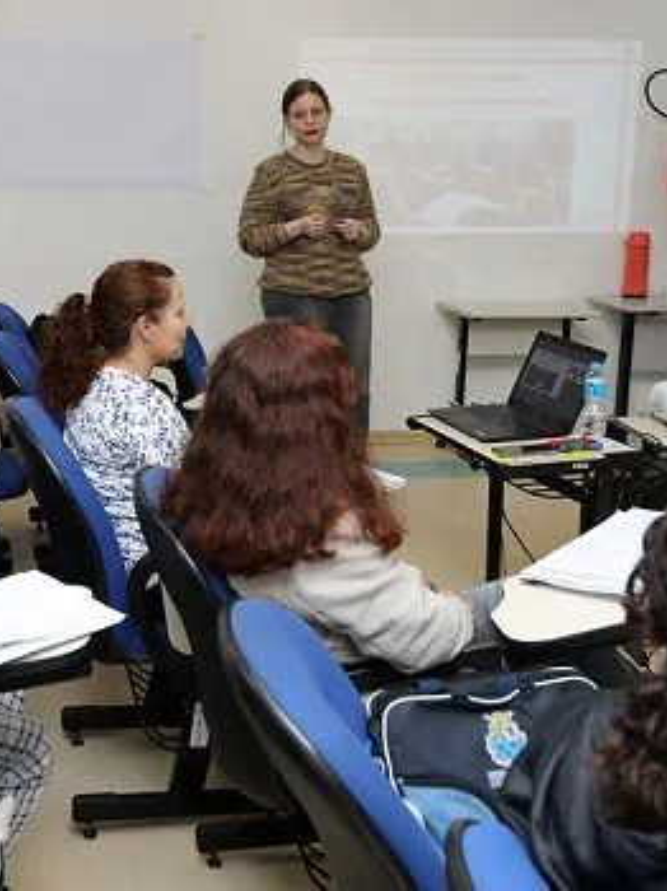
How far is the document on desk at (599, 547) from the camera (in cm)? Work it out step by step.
Endpoints: (544, 585), (661, 511)
Physical size ≈ 23.7 cm
Size in the image = √((661 - 544)² + (585 - 511)²) = 138 px
Focal length ≈ 1230 px
Depth = focal length · physical size / size in the image = 1230 · 23.7 / 138 = 211.2 cm
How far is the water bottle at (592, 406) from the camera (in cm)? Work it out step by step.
Endpoints: (603, 363), (587, 440)
Physical size ≈ 21.4 cm
Size in the image = √((603 - 587)² + (440 - 363)²) = 79 px
Depth = focal length · physical size / size in the image = 1230 · 21.4 / 79 = 333.2 cm
